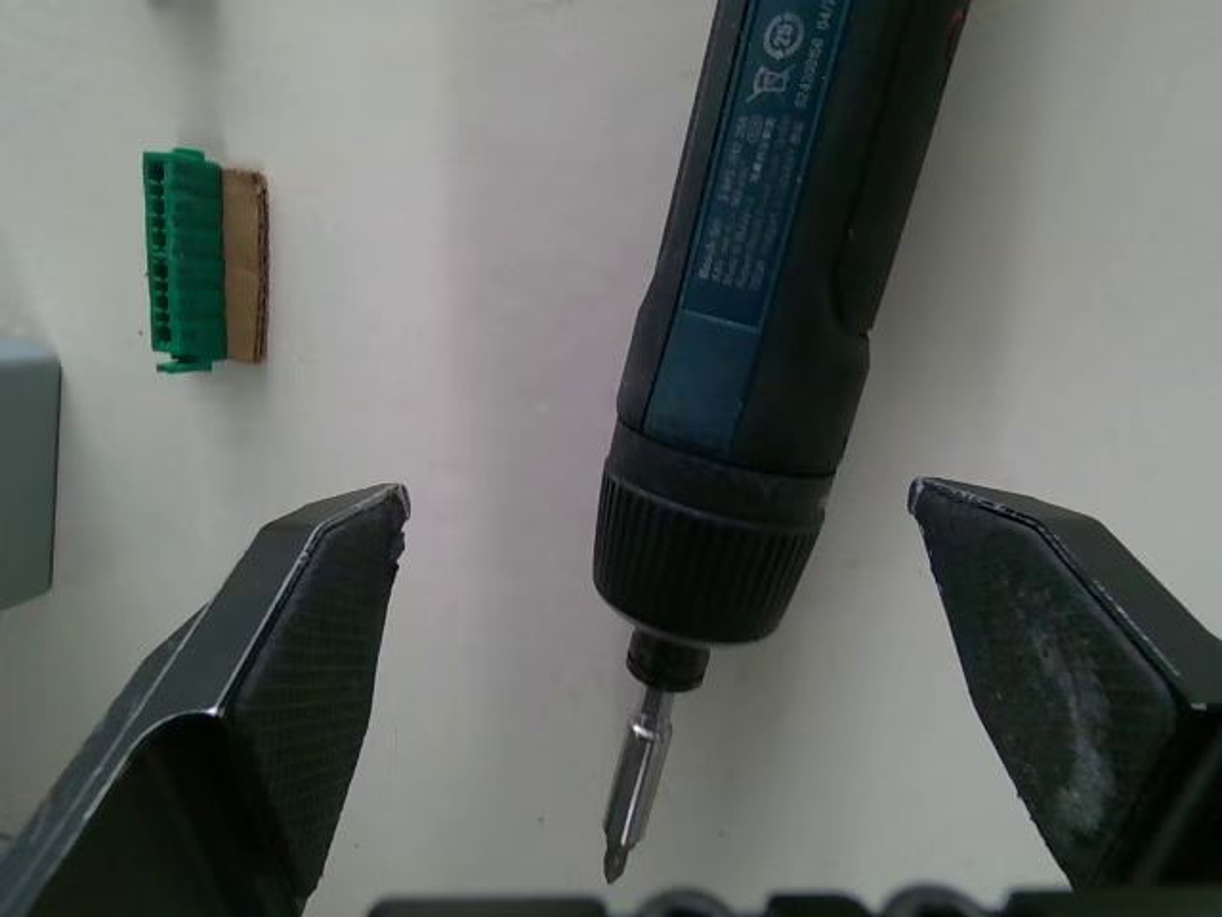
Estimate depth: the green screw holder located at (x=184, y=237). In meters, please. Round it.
Roughly 0.17 meters from the viewpoint.
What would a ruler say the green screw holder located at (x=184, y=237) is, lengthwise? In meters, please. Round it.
Approximately 0.05 meters.
